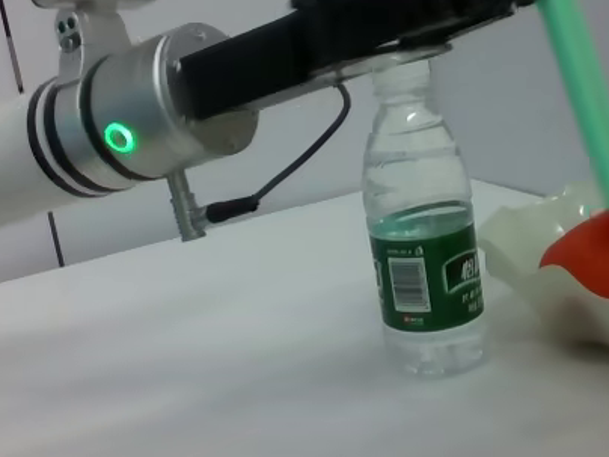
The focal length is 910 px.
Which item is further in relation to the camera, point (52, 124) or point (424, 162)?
point (424, 162)

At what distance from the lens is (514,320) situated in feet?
1.881

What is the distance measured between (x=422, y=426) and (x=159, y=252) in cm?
44.3

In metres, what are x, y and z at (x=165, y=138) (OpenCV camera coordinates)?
(-0.058, -0.038, 0.382)

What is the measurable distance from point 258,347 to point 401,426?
0.153m

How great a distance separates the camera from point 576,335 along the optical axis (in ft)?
1.674

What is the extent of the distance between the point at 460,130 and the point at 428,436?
0.537 m

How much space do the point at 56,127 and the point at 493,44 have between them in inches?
21.20

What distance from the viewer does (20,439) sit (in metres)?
0.524

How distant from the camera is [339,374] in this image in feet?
1.759

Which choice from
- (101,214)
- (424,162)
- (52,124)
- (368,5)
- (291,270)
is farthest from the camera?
(101,214)

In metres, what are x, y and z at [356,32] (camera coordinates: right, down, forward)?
(0.019, -0.073, 0.335)

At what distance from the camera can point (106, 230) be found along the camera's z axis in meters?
0.900

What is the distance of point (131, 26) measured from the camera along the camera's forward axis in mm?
863

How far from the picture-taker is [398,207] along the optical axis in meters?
0.490

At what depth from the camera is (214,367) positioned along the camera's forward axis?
57.8cm

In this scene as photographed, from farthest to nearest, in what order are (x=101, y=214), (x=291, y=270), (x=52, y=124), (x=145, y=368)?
(x=101, y=214) → (x=291, y=270) → (x=145, y=368) → (x=52, y=124)

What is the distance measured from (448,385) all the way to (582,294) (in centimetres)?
9.0

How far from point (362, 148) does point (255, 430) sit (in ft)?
1.700

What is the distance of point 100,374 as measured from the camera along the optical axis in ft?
1.954

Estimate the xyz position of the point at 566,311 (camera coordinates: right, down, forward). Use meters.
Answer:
(0.142, 0.045, 0.491)

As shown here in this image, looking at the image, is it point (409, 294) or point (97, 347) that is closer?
point (409, 294)
